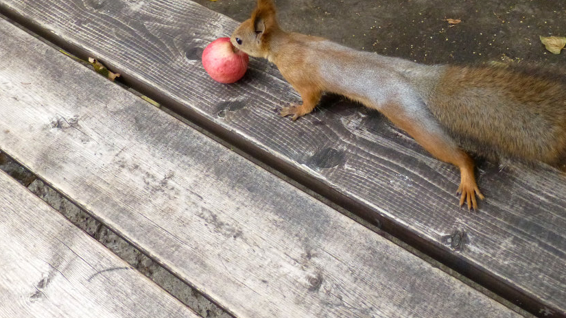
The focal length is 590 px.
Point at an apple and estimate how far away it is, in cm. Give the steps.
Pixel: (224, 61)
Edge pixels: (205, 46), (242, 76)
Apparent size = sqrt((242 - 205)**2 + (76 - 46)**2) = 48 px
Real size ~ 5.0 cm
Distance = focal length * real size / apparent size = 590 * 5.0 / 48 = 61.5 cm
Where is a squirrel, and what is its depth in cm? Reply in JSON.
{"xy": [429, 98], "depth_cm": 58.8}
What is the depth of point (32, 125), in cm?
62.9
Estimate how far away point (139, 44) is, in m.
0.69
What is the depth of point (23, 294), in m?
0.54
